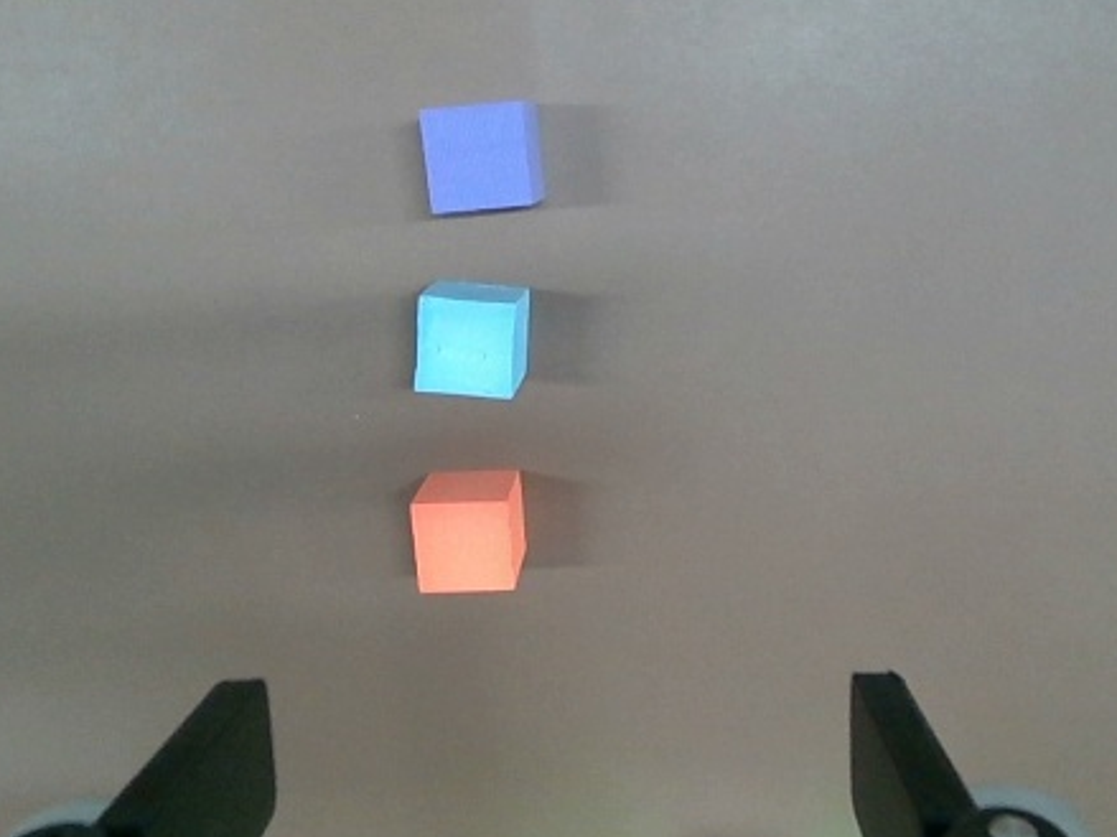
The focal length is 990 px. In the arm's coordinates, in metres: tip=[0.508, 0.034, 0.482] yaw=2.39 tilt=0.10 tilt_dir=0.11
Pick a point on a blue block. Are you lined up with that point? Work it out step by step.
Blue block: at (482, 151)
Spot straight below the gripper: (653, 281)
Gap right in the image ~ -0.098 m
Gap up in the image ~ 0.085 m
Image right, in the arm's axes = (cos(yaw), sin(yaw)) = (cos(2.39), sin(2.39)) = (-0.731, 0.683)
Image up, in the arm's axes = (-sin(yaw), cos(yaw)) = (-0.683, -0.731)
Move = gap right * image right + gap up * image up = -0.098 * (-0.731, 0.683) + 0.085 * (-0.683, -0.731) = (0.014, -0.129) m
Goal = tip + move = (0.508, 0.034) + (0.014, -0.129) = (0.522, -0.095) m
Distance to move = sqrt(0.014**2 + (-0.129)**2) = 0.130 m
Lined up (within 0.02 m)? 0.130 >= 0.02, so no
